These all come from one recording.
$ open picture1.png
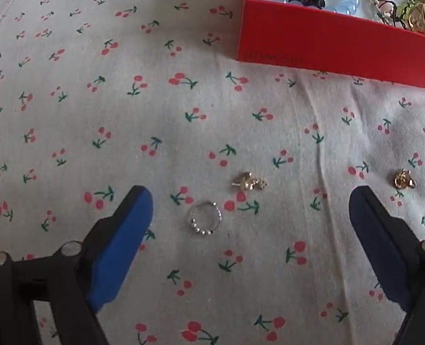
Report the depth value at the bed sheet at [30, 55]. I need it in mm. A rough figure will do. 186 millimeters
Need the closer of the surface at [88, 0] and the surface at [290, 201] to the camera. the surface at [290, 201]
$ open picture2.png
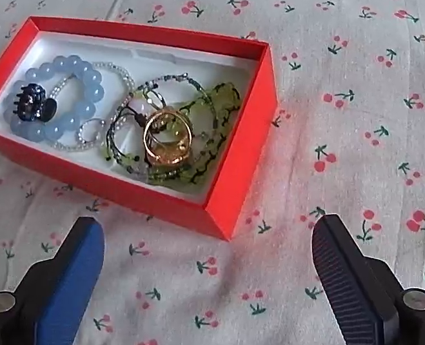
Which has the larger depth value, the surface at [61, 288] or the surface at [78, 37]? the surface at [78, 37]
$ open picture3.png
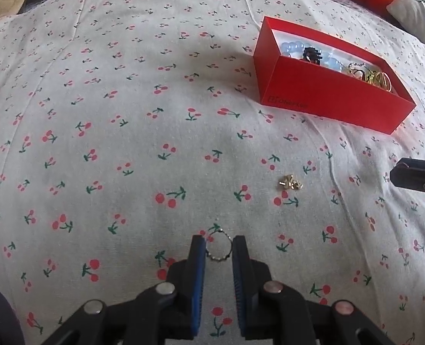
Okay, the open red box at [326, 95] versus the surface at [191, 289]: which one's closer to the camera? the surface at [191, 289]
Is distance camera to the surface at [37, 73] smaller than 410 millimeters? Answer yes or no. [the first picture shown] yes
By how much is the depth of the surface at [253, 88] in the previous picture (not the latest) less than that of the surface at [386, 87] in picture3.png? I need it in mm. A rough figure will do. 31 millimeters
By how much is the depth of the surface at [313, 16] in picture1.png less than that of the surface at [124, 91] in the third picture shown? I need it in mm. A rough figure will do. 60 millimeters
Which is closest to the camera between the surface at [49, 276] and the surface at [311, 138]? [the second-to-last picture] the surface at [49, 276]
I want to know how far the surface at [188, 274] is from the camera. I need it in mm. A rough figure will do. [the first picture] 142 millimeters
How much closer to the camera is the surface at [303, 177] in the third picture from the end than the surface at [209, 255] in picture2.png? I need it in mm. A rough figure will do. 53 millimeters
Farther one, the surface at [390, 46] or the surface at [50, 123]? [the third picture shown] the surface at [390, 46]
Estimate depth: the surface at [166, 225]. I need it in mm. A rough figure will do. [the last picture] 138 millimeters
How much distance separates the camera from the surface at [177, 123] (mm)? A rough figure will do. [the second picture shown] 208 millimeters
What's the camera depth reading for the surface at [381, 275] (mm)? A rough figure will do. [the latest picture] 124 millimeters
